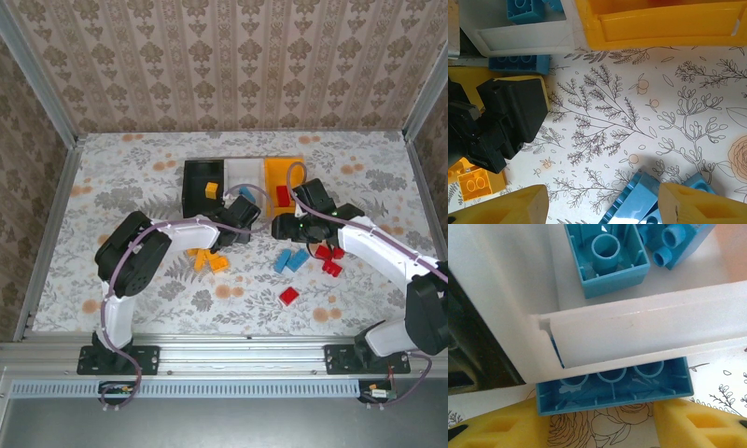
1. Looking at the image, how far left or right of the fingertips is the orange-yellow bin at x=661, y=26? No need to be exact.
4 centimetres to the right to line up with the orange-yellow bin at x=661, y=26.
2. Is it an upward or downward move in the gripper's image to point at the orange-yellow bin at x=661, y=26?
That's a move up.
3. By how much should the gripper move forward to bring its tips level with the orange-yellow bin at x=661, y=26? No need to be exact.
It's 9 centimetres.
